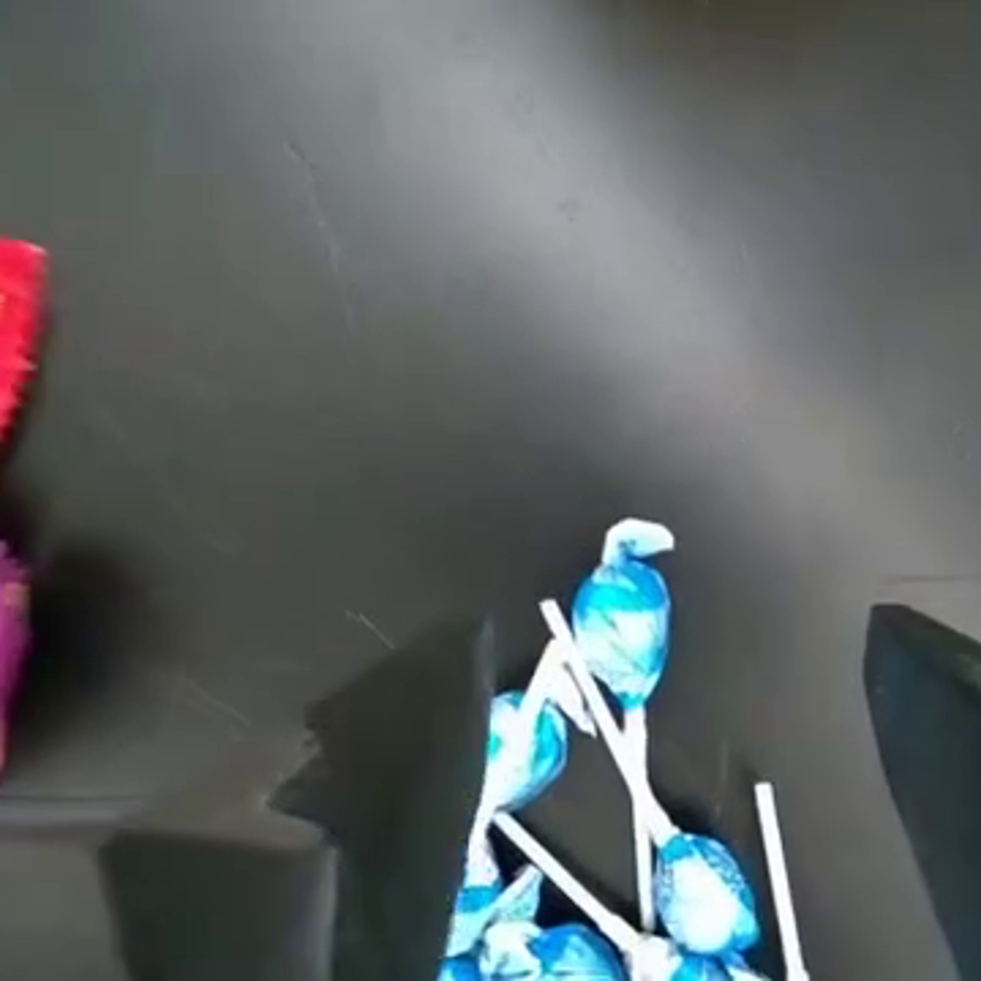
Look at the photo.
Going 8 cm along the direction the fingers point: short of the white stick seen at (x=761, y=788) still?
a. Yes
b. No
b
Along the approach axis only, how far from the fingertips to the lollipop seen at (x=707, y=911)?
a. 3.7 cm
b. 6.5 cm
a
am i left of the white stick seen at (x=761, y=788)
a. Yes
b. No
a
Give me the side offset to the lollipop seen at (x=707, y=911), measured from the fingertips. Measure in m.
Right 0.012 m.
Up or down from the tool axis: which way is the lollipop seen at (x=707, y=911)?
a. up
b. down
b
